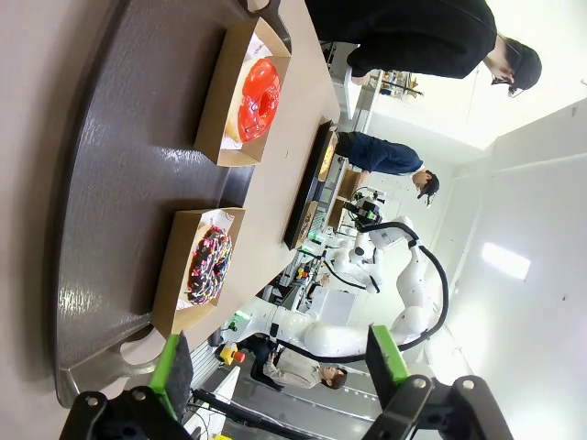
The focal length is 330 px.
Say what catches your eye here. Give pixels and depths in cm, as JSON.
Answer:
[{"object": "sprinkled donut", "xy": [210, 266], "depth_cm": 35.6}, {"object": "red donut", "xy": [258, 99], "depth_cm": 33.9}]

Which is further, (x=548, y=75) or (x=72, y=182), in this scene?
(x=548, y=75)

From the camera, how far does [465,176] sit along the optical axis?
4594 mm

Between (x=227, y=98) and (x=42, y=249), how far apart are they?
196mm

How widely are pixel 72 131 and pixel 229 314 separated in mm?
556

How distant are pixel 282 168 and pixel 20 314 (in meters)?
0.58

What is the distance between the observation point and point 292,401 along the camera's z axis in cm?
418.9

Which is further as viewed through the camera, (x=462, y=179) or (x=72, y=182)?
(x=462, y=179)

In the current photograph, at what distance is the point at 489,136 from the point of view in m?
4.09

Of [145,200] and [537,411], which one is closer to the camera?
[145,200]

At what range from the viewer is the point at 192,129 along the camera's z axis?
0.30 m

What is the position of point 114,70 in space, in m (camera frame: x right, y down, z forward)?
(-0.115, -0.104, 0.182)

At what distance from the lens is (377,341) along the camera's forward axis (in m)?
0.12

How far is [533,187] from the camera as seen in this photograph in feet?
8.58

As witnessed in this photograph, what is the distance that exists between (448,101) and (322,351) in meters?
4.66

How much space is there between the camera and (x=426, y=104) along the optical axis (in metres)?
4.48

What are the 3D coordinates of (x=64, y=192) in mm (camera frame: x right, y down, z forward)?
(-141, -22, 177)

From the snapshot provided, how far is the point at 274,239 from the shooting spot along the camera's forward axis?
850 mm
